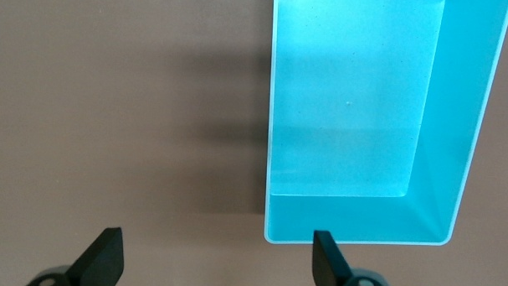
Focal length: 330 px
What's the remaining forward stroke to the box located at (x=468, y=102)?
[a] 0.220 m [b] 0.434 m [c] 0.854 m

a

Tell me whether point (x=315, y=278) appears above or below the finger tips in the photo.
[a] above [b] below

b

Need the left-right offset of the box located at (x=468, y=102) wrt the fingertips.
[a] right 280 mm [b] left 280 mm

a

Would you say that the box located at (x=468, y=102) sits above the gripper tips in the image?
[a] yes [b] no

a

